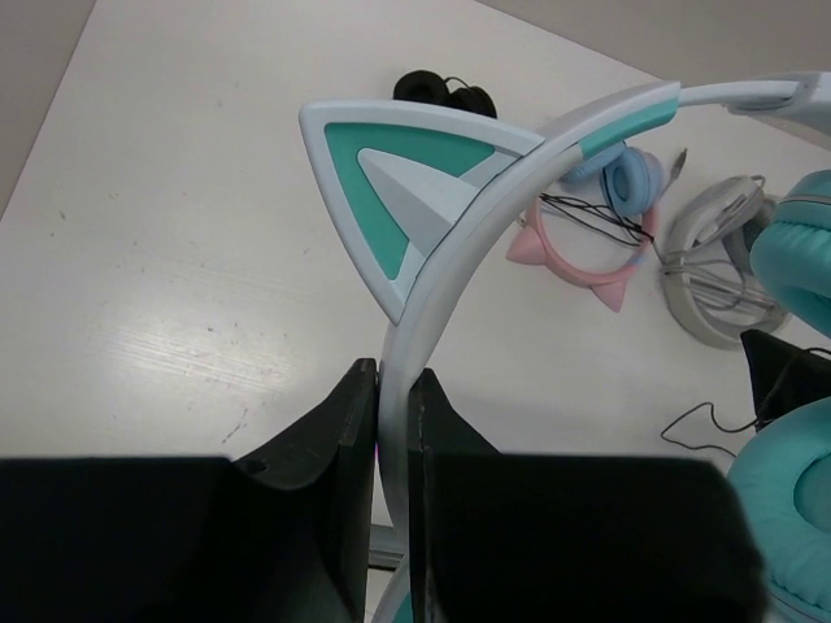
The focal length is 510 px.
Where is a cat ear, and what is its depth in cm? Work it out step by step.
Location: (399, 168)
Edge pixels: (311, 104), (456, 221)
Size in pixels = √((456 − 311)² + (221 − 104)²) = 186 px
Real size ≈ 3.8 cm
Distance from the camera = focal length × real size / size in pixels = 510 × 3.8 / 186 = 10.4 cm
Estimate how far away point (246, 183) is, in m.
0.565
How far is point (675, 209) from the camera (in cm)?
73.4
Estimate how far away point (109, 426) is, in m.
0.482
